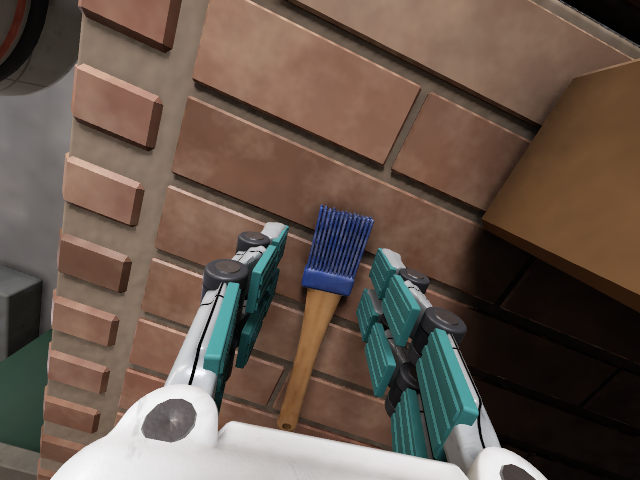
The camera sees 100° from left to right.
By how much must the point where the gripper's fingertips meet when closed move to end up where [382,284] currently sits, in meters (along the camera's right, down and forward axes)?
(0.030, -0.003, -0.010)

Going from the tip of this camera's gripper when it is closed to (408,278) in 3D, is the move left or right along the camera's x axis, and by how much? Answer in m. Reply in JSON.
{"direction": "right", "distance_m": 0.039}

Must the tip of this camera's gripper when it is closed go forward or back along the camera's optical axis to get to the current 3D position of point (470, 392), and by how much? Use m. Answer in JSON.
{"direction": "back", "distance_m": 0.079}

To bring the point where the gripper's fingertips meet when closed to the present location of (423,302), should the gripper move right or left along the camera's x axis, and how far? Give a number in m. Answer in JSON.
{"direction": "right", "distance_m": 0.040}

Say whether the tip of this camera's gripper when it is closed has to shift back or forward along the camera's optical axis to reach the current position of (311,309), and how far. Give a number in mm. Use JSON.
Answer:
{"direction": "forward", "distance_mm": 47}

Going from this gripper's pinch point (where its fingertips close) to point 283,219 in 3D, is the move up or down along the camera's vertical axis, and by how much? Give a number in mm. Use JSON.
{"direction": "up", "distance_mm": 40}

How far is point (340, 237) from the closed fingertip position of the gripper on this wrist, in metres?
0.040

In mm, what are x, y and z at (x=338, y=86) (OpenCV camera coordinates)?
(11, -88, 154)

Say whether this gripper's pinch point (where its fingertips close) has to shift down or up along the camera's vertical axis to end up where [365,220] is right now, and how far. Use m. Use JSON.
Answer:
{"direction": "up", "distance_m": 0.038}

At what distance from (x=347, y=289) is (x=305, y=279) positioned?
3.0 centimetres

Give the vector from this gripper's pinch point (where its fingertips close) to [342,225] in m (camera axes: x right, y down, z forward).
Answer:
(0.013, -0.036, 0.029)

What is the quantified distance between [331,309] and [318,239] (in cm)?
5.5

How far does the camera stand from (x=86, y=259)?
194mm

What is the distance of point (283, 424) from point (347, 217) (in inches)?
7.86

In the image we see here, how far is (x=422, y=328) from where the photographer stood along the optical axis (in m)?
0.099

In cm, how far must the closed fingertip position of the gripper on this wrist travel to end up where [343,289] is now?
4.3

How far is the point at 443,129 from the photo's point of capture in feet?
0.526

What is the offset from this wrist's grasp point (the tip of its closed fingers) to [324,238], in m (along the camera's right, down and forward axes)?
(0.001, -0.027, 0.028)

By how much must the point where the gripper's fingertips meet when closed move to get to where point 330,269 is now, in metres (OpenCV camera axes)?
(0.005, -0.006, 0.036)

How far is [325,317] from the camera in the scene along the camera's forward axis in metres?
0.196
